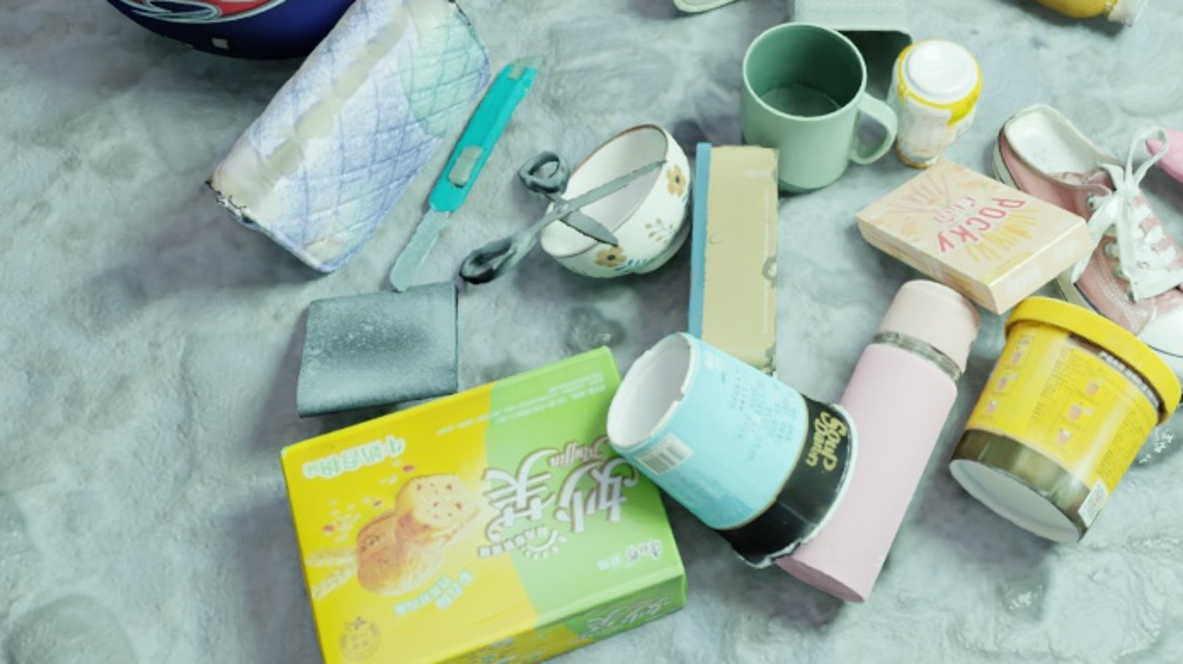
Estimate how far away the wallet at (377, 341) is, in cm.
100.3
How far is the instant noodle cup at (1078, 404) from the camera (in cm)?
97.9
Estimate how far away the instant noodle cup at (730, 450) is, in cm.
92.6
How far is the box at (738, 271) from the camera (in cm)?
103.8
